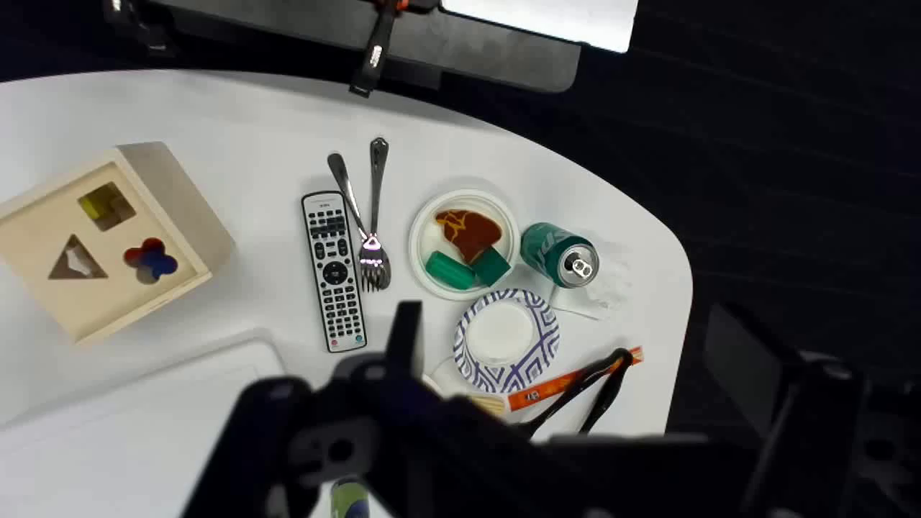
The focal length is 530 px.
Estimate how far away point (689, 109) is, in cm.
162.2
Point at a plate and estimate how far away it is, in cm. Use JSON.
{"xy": [468, 198], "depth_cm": 68.5}
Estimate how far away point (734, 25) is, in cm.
159.0
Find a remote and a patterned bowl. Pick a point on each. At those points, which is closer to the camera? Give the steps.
Remote: pixel (324, 203), depth ≈ 62.8 cm
Patterned bowl: pixel (506, 333), depth ≈ 74.9 cm
Comparison: 62.8 < 74.9
Closer: remote
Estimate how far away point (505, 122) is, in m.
1.48
